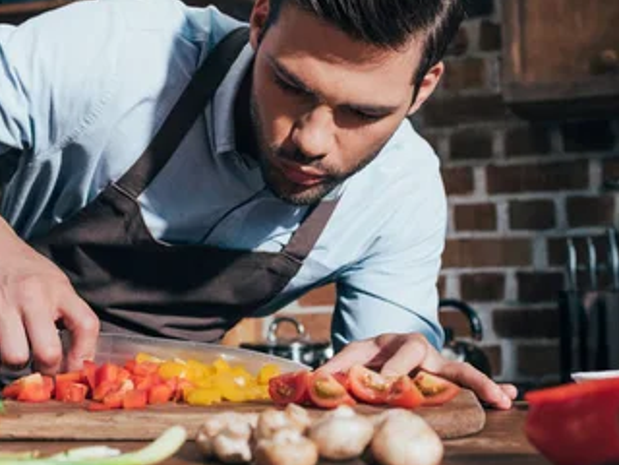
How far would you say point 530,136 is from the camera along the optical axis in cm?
293

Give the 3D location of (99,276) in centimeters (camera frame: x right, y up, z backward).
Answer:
(-35, -7, -180)

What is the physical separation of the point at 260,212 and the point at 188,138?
18 centimetres

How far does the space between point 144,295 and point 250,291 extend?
0.18 meters

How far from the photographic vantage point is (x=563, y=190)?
2.90 metres

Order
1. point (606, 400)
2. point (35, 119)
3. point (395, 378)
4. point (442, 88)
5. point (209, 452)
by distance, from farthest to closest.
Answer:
point (442, 88)
point (35, 119)
point (395, 378)
point (209, 452)
point (606, 400)

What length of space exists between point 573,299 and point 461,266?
442mm

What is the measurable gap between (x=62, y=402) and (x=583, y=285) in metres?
1.92

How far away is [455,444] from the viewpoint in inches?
40.7

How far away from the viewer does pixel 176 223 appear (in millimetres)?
1799

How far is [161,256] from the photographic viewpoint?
5.90ft

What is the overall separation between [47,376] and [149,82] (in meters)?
0.64

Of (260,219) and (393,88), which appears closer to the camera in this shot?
(393,88)

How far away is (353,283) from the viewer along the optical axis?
1994 mm

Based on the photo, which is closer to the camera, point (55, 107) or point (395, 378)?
point (395, 378)

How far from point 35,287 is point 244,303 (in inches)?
31.5

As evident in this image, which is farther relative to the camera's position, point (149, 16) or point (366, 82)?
point (149, 16)

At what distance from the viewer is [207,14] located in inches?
74.3

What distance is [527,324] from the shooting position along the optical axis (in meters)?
2.91

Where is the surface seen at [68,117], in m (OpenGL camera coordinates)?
(-0.39, 0.19, -1.74)

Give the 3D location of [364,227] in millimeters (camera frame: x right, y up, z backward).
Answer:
(98, 9, -1914)

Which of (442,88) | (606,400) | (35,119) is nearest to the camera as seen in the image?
(606,400)

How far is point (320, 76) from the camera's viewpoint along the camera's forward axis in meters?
1.43
